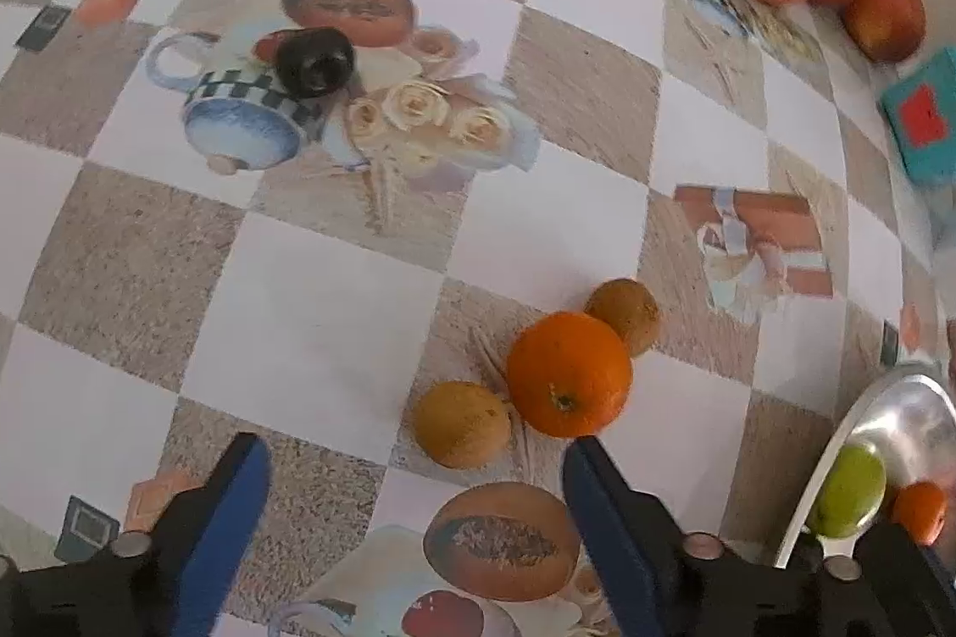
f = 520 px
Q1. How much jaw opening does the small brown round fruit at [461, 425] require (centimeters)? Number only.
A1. 2.6

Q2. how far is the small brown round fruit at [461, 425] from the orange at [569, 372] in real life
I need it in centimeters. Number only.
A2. 3.2

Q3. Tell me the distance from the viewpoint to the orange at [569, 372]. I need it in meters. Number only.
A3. 0.133

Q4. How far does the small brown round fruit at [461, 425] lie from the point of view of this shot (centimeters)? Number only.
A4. 13.4

